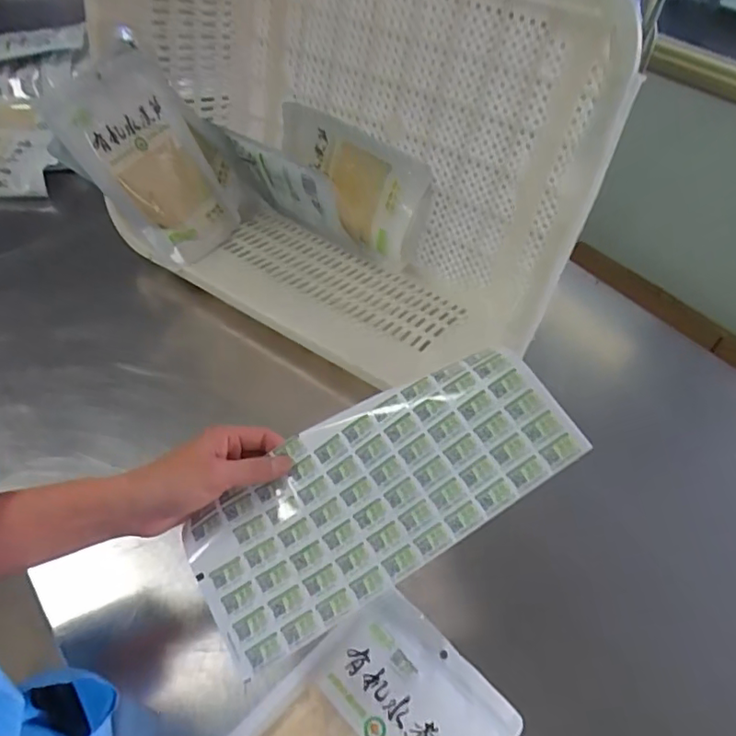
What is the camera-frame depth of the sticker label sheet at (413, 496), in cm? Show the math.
Opposite edges: (208, 606), (541, 381)
Actual span across the view ~ 30.4 cm
Span in pixels = sqrt((541 - 208)**2 + (606 - 381)**2) = 402 px
Focal length ~ 570 px
Depth = focal length * actual span / span in pixels = 570 * 30.4 / 402 = 43.1 cm
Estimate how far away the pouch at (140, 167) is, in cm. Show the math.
Opposite edges: (84, 70), (212, 251)
Actual span across the view ~ 30.1 cm
Span in pixels = sqrt((212 - 84)**2 + (251 - 70)**2) = 222 px
Depth = focal length * actual span / span in pixels = 570 * 30.1 / 222 = 77.3 cm
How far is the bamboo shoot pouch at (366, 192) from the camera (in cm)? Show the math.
Opposite edges: (282, 140), (428, 215)
Actual span across the view ~ 24.1 cm
Span in pixels = sqrt((428 - 282)**2 + (215 - 140)**2) = 164 px
Depth = focal length * actual span / span in pixels = 570 * 24.1 / 164 = 83.8 cm
